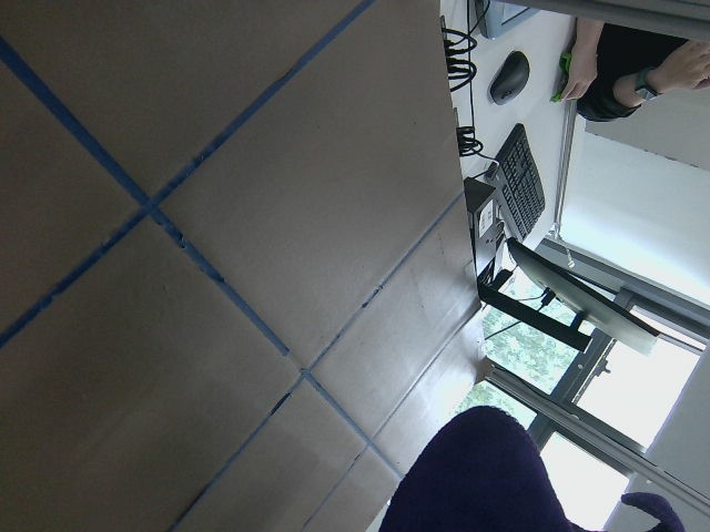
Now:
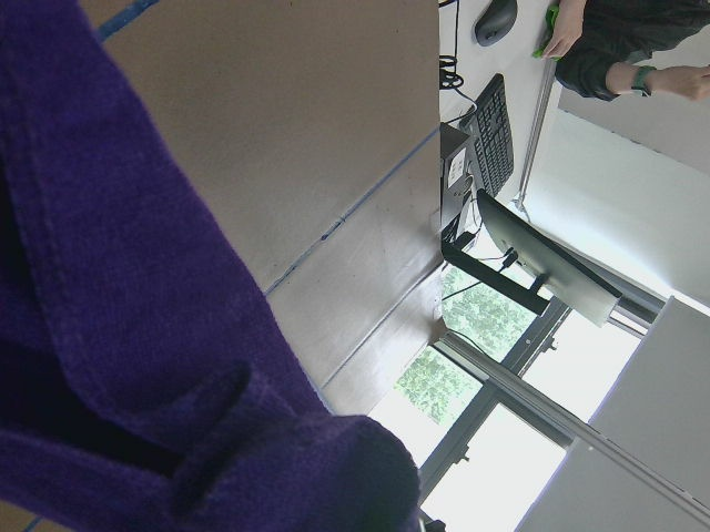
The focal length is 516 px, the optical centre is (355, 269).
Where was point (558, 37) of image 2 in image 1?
[574, 81]
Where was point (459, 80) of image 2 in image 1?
[479, 145]
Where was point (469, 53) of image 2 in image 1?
[487, 113]
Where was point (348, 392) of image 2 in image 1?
[399, 439]
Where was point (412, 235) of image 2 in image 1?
[448, 288]
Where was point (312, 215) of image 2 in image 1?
[351, 288]
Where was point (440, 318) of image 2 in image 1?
[485, 357]
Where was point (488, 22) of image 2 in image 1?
[502, 84]
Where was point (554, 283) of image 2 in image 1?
[593, 319]
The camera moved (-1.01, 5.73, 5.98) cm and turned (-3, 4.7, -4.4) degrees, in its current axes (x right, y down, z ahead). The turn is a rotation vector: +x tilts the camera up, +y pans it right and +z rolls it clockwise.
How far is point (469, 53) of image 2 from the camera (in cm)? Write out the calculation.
Match in image 1: (487, 113)
Lens distortion: small
With the camera's turn undone = (487, 113) rotated by (3, -4.7, 4.4) degrees = (457, 95)
Parallax in y = 95 - 53 = 42 px
Pixels from centre = 95 - 269 = -174 px
Depth = (focal length * move down - pixels from centre * move ahead) / parallax = (516 * 5.73 - (-174) * 5.98) / 42 = (2956.68 - (-1040.52)) / 42 = 3997.2 / 42 = 95.2 cm
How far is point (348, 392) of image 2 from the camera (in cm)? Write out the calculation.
Match in image 1: (399, 439)
Lens distortion: small
With the camera's turn undone = (399, 439) rotated by (3, -4.7, 4.4) degrees = (344, 410)
Parallax in y = 410 - 392 = 18 px
Pixels from centre = 410 - 269 = 141 px
Depth = (focal length * move down - pixels from centre * move ahead) / parallax = (516 * 5.73 - 141 * 5.98) / 18 = (2956.68 - 843.18) / 18 = 2113.5 / 18 = 117.4 cm
